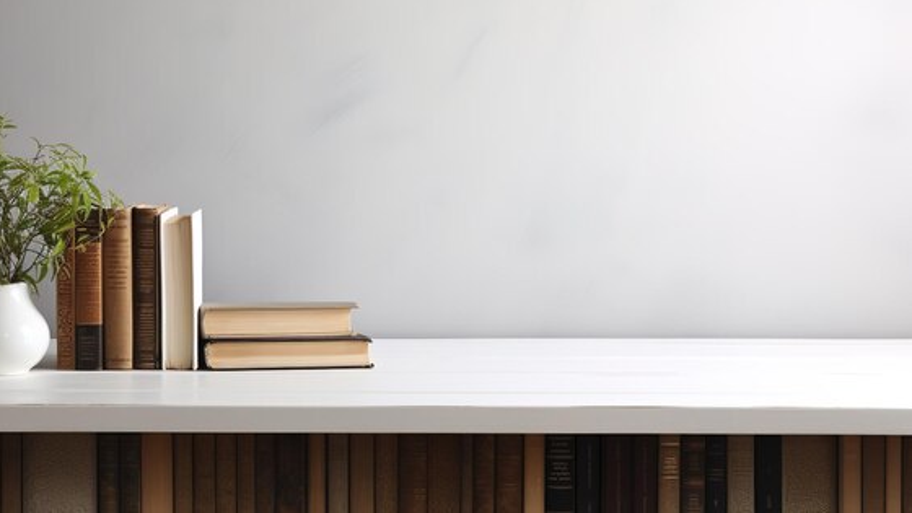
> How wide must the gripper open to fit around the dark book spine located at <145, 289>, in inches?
1.2 in
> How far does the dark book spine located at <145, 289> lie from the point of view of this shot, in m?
2.521 m
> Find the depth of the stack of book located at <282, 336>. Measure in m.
2.525 m
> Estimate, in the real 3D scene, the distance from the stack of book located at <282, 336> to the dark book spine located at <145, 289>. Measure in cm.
19.4 cm
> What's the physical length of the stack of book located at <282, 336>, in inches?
8.9 in
